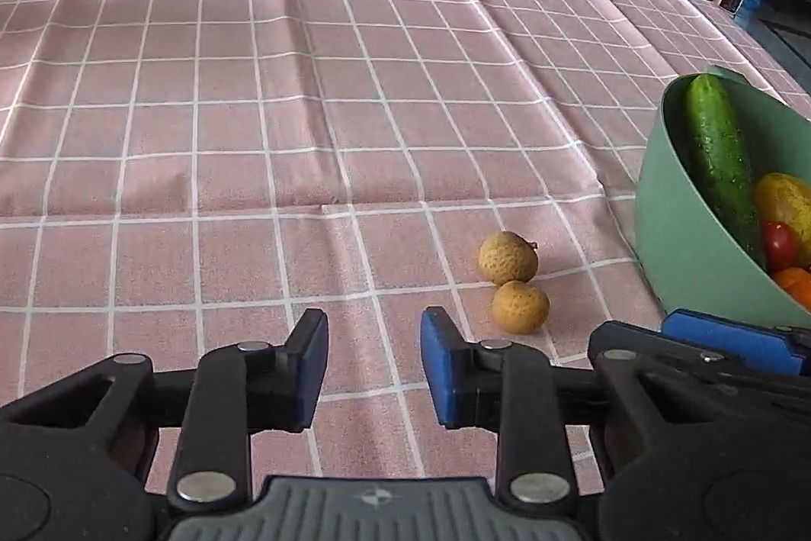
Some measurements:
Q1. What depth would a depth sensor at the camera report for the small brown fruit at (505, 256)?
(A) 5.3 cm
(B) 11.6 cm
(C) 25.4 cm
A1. (C) 25.4 cm

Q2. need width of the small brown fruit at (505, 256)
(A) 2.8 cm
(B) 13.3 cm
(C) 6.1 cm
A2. (A) 2.8 cm

